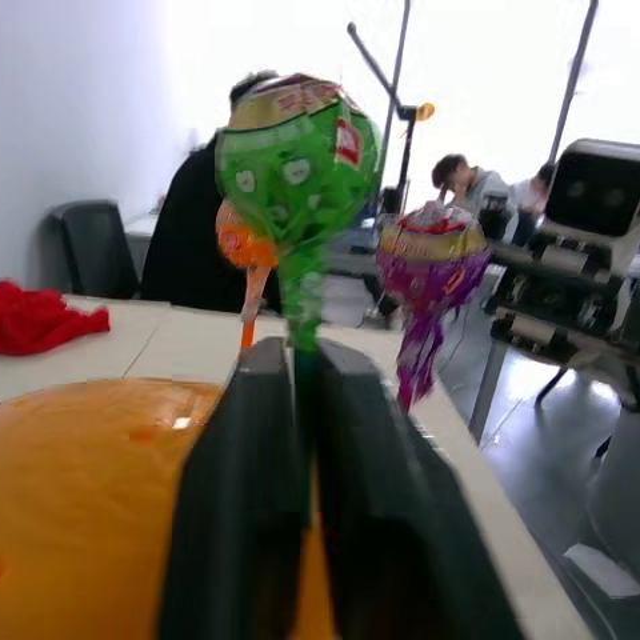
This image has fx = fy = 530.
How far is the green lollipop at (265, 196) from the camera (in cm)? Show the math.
Physical size ≈ 2.5 cm
Opposite edges: (220, 180), (345, 227)
Apparent size = √((345 - 220)² + (227 - 180)²) = 134 px
Depth = focal length × physical size / apparent size = 530 × 2.5 / 134 = 9.9 cm
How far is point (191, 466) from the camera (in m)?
0.067
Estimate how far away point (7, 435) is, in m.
0.125
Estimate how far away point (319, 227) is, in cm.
9.4
